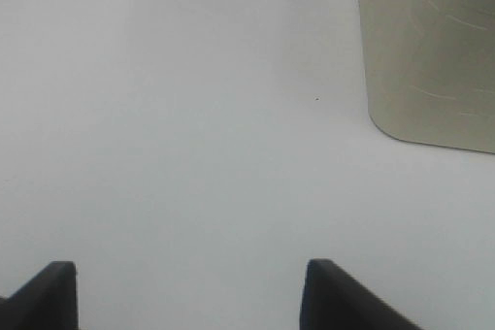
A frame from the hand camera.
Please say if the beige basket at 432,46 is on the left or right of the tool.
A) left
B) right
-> B
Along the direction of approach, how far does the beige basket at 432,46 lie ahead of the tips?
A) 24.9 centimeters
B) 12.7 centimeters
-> A
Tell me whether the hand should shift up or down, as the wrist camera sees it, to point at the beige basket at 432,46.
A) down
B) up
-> B
